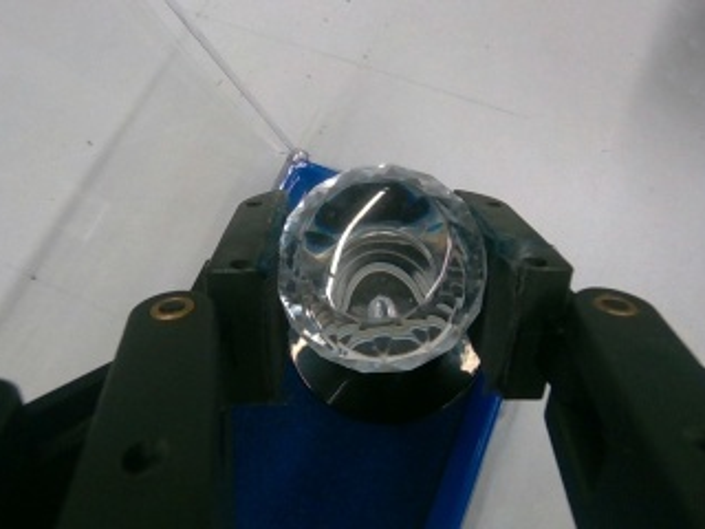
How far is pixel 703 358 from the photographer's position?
0.467 ft

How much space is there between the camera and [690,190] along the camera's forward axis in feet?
0.519

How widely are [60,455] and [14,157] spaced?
0.156 m

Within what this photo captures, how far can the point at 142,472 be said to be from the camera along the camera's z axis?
0.051 meters

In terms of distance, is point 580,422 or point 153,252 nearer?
point 580,422

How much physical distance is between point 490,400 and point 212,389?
0.086 meters

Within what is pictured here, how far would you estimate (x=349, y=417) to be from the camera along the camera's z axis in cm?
12.7

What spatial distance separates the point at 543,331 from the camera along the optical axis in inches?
3.31

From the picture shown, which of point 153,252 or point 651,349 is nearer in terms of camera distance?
point 651,349

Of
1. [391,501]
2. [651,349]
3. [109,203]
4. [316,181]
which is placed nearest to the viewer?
[651,349]

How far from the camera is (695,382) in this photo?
0.062 m

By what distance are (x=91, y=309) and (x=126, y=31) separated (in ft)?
0.376

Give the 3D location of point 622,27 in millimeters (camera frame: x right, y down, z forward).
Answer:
(101, -89, 179)

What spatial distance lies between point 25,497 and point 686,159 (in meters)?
0.196

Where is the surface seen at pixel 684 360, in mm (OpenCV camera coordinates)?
(46, 13, 66)

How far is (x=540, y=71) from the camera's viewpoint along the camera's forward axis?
0.175 m

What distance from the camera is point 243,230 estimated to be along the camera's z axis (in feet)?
0.311
